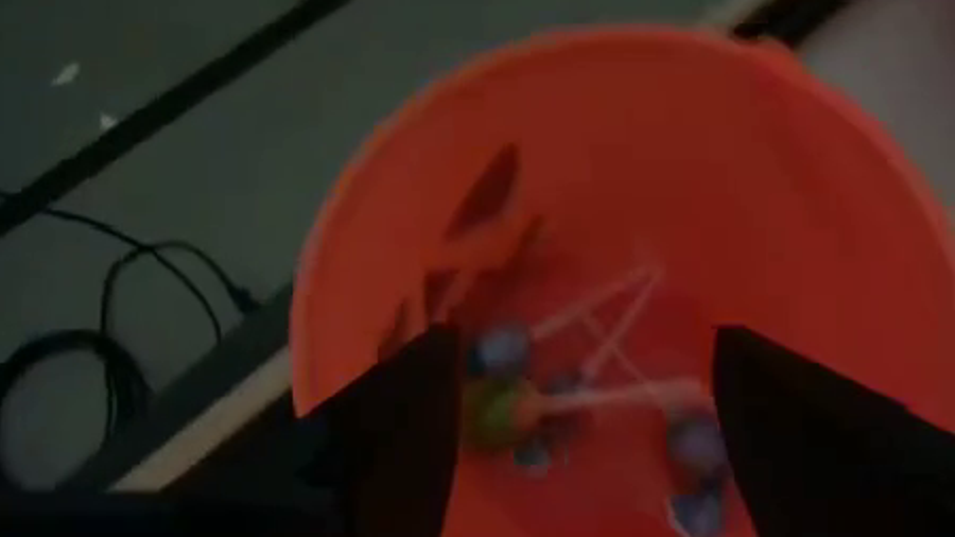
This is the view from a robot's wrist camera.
Query: Suppose a robot must pull the small orange bucket located at (637, 257), not push it, so it lines up with the image centre. Which side of the small orange bucket located at (637, 257) should the gripper hold, left or right?
Result: left
Query: Which way should the camera pan to push the small orange bucket located at (637, 257) further from the centre of the view, right or left?
Result: left
